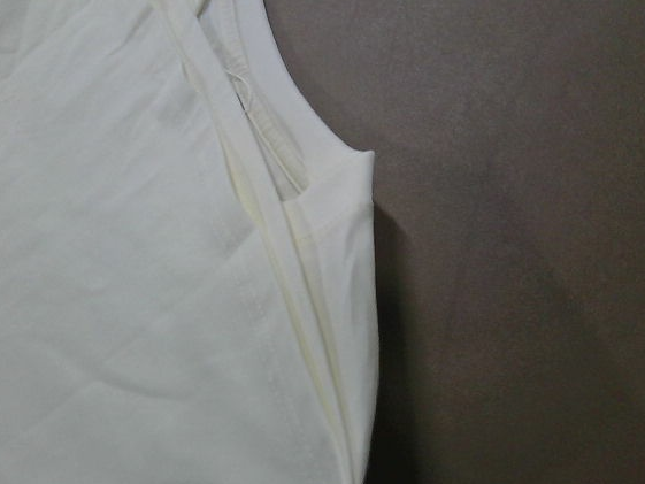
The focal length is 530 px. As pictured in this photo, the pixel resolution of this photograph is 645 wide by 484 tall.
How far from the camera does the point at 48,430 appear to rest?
261 millimetres

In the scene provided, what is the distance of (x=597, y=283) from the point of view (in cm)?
19.6

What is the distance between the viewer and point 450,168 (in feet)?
0.737

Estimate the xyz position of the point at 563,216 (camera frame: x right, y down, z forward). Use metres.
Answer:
(0.092, -0.010, 0.205)

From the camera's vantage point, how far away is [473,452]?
0.196 m

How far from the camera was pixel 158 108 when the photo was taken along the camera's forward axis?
0.927ft

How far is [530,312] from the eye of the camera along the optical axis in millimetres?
201

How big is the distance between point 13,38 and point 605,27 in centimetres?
35.0

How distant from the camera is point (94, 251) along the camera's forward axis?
27.7 centimetres

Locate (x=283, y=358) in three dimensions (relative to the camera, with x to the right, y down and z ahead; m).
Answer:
(-0.017, 0.049, 0.226)

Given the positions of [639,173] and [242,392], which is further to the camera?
[242,392]

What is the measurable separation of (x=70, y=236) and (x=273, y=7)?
16.4cm

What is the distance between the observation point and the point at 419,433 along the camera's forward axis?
0.204 m

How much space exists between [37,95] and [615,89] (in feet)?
1.027

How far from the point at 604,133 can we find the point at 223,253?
16.9cm

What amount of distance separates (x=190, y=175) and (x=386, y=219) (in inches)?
4.15

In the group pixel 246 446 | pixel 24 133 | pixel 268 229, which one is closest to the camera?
pixel 246 446

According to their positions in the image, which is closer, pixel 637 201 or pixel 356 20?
pixel 637 201

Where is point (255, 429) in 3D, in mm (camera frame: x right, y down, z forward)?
(-28, 79, 225)

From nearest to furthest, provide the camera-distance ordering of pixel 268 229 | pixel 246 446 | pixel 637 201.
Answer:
1. pixel 637 201
2. pixel 246 446
3. pixel 268 229

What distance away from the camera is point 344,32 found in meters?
0.258

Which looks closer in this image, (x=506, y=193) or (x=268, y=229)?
(x=506, y=193)

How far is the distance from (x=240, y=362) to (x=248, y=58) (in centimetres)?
15.2
